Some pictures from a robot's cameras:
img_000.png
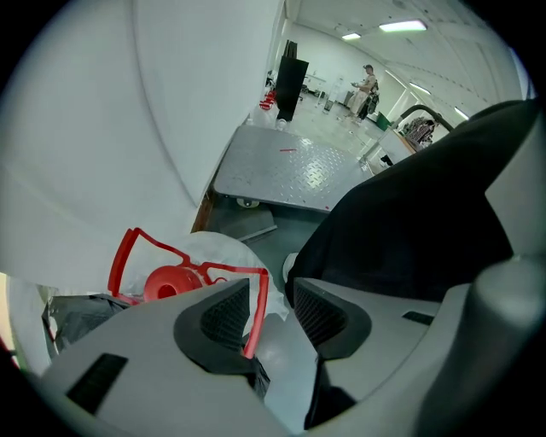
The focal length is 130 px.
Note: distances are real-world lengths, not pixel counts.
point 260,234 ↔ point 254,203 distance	17 cm
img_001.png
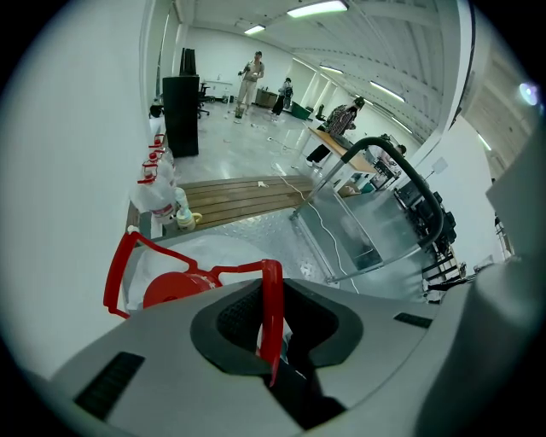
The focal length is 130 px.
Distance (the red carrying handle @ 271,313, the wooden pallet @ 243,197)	128 cm
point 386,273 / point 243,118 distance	443 cm
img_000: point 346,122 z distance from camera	284 cm
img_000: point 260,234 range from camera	68 cm
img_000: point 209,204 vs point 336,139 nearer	point 209,204
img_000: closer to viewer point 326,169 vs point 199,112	point 199,112
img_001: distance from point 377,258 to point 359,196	191 cm
